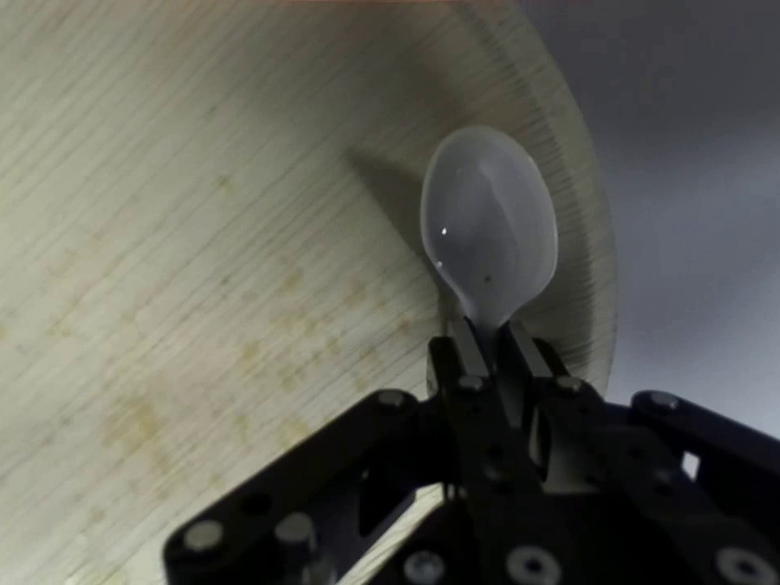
Input: width check, the white spoon located at <491, 215> vs 3 inches: is it wider
Output: nope
Input: Judging from the image, how far is the white spoon located at <491, 215> from the tan plate located at <175, 227>?
Output: 3.9 inches
Input: how far away is the tan plate located at <175, 227> from the camera in this shot
Output: 6.9 inches
